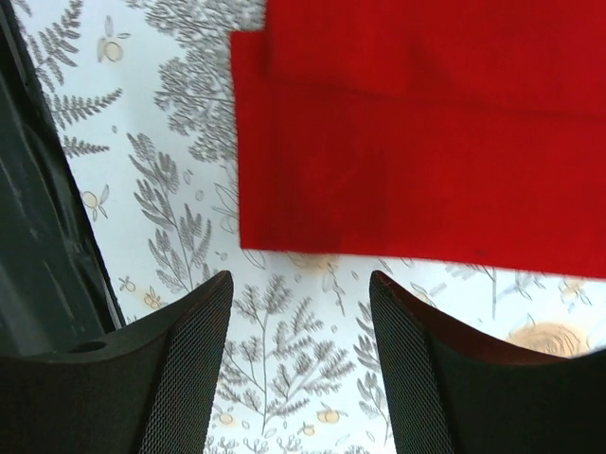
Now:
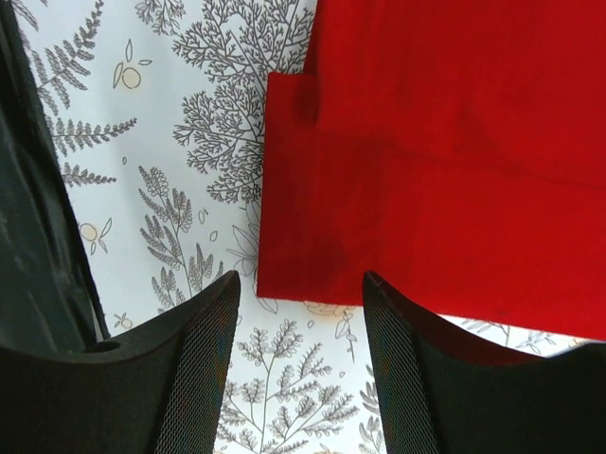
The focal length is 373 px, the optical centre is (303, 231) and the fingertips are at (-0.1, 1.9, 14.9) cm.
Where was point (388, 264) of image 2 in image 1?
[362, 209]
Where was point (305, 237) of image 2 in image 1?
[280, 188]
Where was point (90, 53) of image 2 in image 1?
[76, 32]
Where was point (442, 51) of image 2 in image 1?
out of view
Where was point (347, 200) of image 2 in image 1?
[315, 149]
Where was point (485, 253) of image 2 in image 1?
[456, 192]
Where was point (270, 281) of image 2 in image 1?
[251, 233]
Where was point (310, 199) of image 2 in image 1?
[280, 150]
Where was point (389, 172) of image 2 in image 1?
[352, 117]
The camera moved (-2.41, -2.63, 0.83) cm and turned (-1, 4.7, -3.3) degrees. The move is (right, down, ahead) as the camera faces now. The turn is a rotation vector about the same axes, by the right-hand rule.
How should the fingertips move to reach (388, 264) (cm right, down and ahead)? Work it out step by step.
Match in image 1: (362, 209)
Lens distortion: small
Corrected for the turn = (362, 209) rotated by (1, -4.7, 3.3) degrees = (332, 205)
Shift in y = 205 − 264 = -59 px
Pixels from centre = 205 − 231 = -26 px
Depth = (focal length × move down − pixels from centre × move ahead) / shift = (373 × (-2.63) − (-26) × 0.83) / (-59) = (-980.99 − (-21.58)) / (-59) = -959.41 / (-59) = 16.3 cm
Right of the camera = (x − centre x) × depth / focal length = (388 − 303) × 16.3 / 373 = 3.7 cm
Down from the camera = (y − centre y) × depth / focal length = (264 − 231) × 16.3 / 373 = 1.4 cm
Offset = (right, down, depth) − fingertips = (3.7, 1.4, 16.3) − (-0.1, 1.9, 14.9) = (3.8, -0.5, 1.4) cm
If I closed now, would that point be between the fingertips? maybe
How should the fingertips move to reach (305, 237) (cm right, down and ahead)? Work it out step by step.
Match in image 1: (280, 188)
Lens distortion: small
Corrected for the turn = (280, 188) rotated by (1, -4.7, 3.3) degrees = (252, 179)
Shift in y = 179 − 237 = -58 px
Pixels from centre = 179 − 231 = -52 px
Depth = (focal length × move down − pixels from centre × move ahead) / shift = (373 × (-2.63) − (-52) × 0.83) / (-58) = (-980.99 − (-43.16)) / (-58) = -937.83 / (-58) = 16.2 cm
Right of the camera = (x − centre x) × depth / focal length = (305 − 303) × 16.2 / 373 = 0.1 cm
Down from the camera = (y − centre y) × depth / focal length = (237 − 231) × 16.2 / 373 = 0.3 cm
Offset = (right, down, depth) − fingertips = (0.1, 0.3, 16.2) − (-0.1, 1.9, 14.9) = (0.2, -1.6, 1.3) cm
If I closed now, would that point be between the fingertips? no
